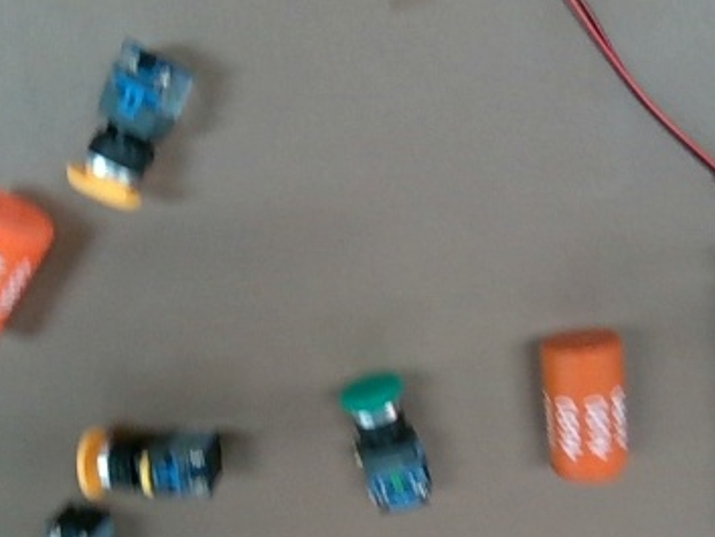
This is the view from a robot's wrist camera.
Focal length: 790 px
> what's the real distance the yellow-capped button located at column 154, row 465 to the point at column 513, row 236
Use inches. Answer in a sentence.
The distance is about 9.7 inches.
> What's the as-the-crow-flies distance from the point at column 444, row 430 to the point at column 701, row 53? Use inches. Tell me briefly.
Around 10.1 inches.
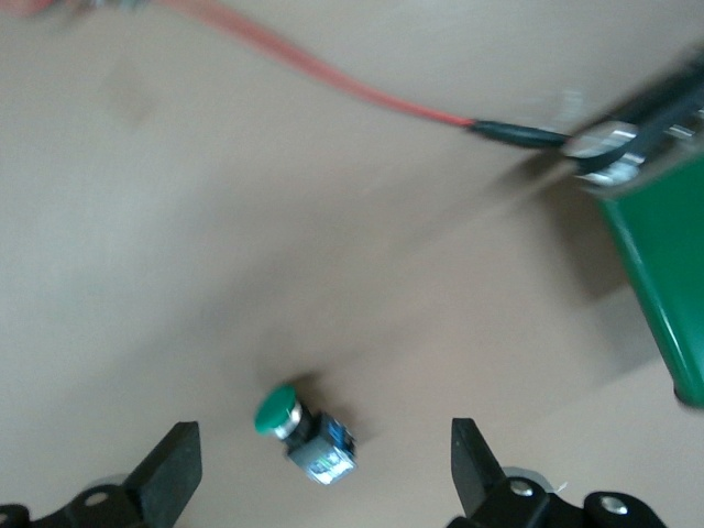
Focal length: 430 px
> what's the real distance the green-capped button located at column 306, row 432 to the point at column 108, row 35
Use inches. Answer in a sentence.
The distance is about 11.0 inches.
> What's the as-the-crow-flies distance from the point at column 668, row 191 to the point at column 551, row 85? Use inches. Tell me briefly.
Around 3.5 inches.
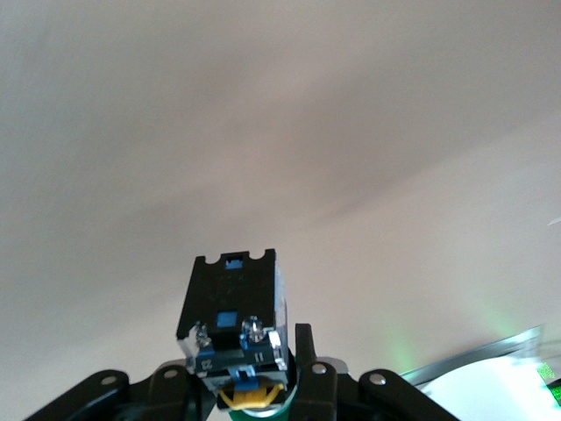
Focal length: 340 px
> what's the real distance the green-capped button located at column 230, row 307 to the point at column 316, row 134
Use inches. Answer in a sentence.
The distance is about 4.8 inches.
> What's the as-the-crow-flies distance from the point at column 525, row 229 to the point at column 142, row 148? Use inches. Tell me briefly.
Around 11.9 inches.
